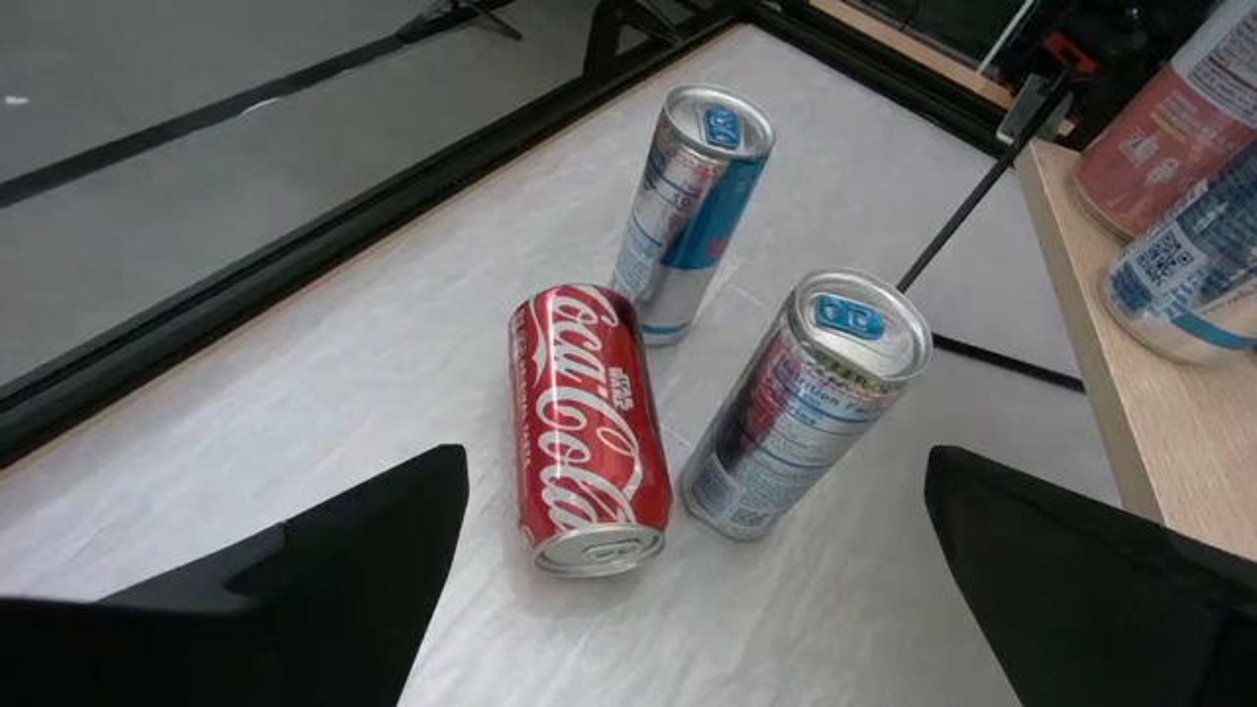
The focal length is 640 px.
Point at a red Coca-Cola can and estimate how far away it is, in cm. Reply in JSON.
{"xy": [592, 470], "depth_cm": 24.0}
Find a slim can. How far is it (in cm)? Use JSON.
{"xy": [1181, 277], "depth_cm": 21.0}
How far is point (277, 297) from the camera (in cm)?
32.9
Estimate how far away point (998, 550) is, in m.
0.087
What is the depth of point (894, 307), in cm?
23.3
